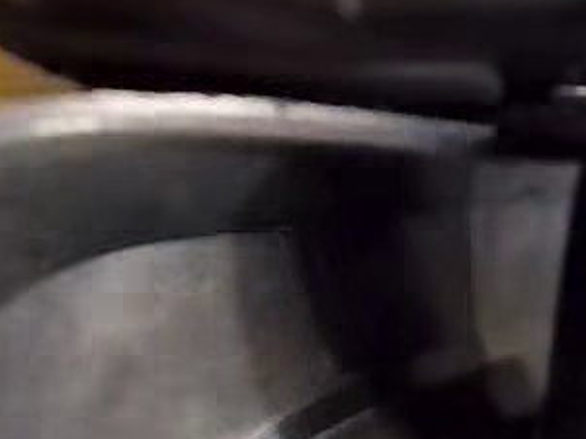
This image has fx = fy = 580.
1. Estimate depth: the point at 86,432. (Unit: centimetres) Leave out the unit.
7.5
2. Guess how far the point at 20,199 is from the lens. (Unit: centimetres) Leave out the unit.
5.9
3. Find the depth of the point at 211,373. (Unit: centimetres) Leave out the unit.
7.7
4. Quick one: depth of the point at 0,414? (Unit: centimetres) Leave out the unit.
7.1
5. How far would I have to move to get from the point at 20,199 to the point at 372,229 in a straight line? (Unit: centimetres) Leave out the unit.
3.4
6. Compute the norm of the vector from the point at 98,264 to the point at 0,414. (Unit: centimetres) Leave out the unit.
1.8
